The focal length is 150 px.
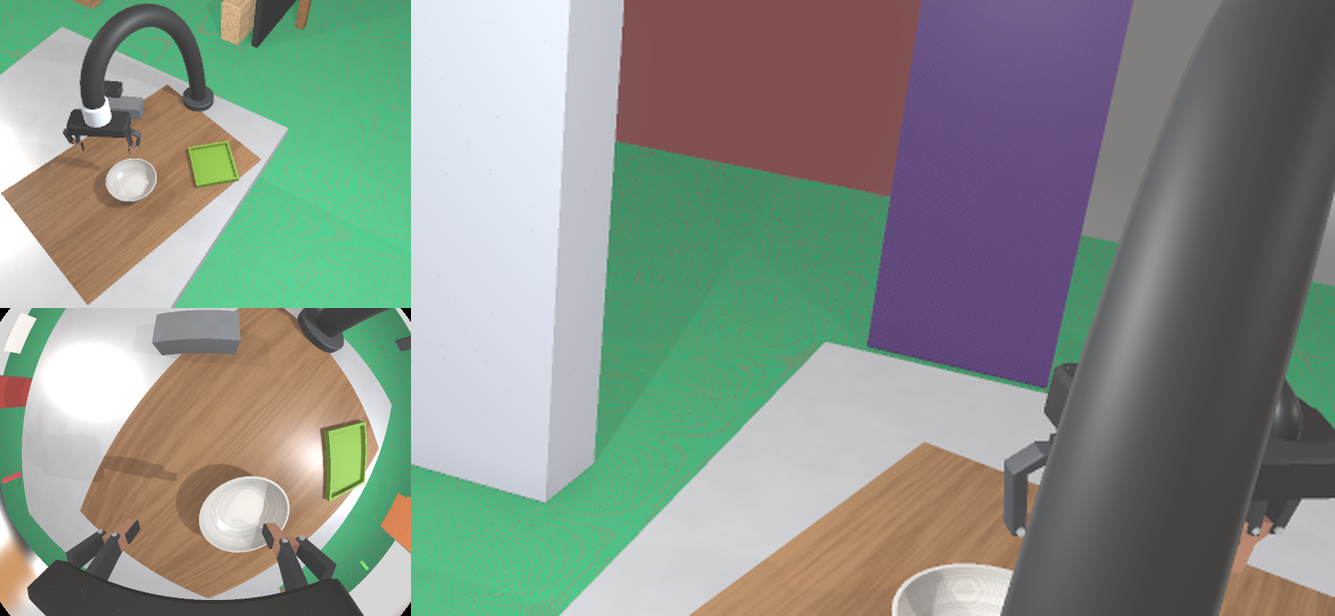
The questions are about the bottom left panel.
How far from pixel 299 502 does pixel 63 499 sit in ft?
1.580

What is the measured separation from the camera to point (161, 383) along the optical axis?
18.3 cm

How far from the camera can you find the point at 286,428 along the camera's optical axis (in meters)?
0.189

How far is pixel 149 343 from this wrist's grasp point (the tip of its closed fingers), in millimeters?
245

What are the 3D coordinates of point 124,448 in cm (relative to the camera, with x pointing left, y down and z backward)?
(11.9, -2.1, -20.7)

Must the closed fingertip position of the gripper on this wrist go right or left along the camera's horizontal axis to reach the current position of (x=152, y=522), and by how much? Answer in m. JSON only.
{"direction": "left", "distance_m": 0.084}

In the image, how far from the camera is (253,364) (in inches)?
6.73

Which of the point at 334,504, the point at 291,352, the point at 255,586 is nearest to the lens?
the point at 291,352

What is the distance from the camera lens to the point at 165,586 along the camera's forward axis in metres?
0.287

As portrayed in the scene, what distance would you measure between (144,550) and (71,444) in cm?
24.7

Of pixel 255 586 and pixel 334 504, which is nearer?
pixel 334 504

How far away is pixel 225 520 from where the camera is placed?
22.2 cm

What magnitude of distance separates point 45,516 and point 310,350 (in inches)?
29.63

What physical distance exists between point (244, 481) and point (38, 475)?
0.499 m

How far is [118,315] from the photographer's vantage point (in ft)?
0.493

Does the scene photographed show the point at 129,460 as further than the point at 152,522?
No

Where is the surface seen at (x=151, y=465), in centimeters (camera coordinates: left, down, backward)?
(7.7, 0.5, -21.1)

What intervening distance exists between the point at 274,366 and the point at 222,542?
0.265 meters

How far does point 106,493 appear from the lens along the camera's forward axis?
0.228 metres

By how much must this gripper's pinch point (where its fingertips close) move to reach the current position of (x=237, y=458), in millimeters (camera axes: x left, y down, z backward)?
(-49, -62, -81)

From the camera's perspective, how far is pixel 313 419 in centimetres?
18.3

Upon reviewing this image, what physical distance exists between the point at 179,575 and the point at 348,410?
461mm

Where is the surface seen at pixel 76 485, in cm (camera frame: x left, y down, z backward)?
(25.6, 4.7, -23.0)

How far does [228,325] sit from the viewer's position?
0.125 m

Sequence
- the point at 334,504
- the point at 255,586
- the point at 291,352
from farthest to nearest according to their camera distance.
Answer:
the point at 255,586
the point at 334,504
the point at 291,352

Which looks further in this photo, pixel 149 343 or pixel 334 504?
pixel 334 504

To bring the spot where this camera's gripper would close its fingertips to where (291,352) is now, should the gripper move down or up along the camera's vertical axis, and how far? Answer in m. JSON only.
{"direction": "up", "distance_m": 0.217}
